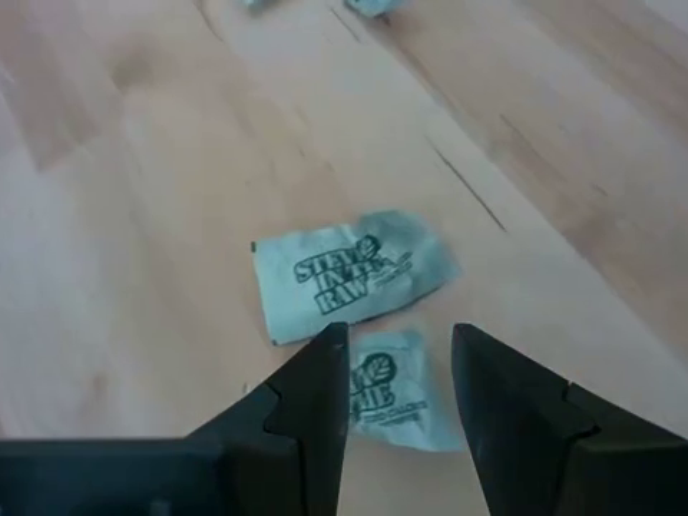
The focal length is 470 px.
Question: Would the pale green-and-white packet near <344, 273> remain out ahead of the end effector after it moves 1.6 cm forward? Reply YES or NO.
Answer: YES.

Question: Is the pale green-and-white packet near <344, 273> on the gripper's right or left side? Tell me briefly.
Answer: Left, as far as I can tell.

